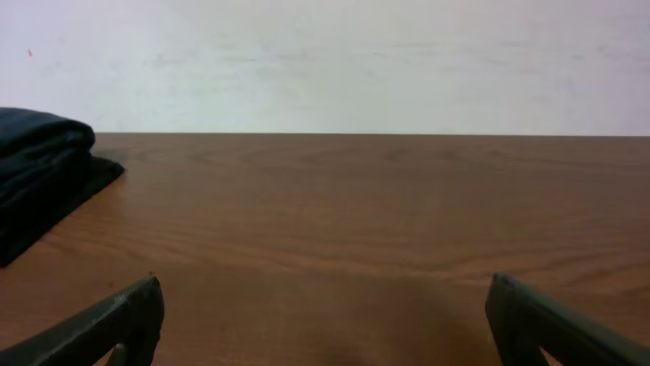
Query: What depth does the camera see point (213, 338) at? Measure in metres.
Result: 0.272 m or so.
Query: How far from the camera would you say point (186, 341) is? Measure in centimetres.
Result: Point (186, 341) sits about 27.1 cm away.
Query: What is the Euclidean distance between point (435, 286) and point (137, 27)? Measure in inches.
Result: They're about 24.4 in apart.
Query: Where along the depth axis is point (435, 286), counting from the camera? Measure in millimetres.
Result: That's 305 mm.
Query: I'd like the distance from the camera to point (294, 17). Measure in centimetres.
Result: It's roughly 52.0 cm from the lens.
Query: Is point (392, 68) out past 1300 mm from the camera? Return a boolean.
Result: false
